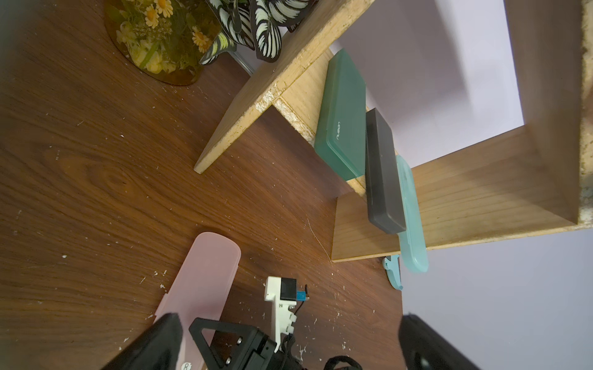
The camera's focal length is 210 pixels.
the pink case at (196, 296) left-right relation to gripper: left
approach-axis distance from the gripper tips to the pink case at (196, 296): 14 cm
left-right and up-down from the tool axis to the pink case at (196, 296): left 14 cm; down 15 cm
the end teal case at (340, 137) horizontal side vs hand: right
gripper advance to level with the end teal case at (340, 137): 18 cm
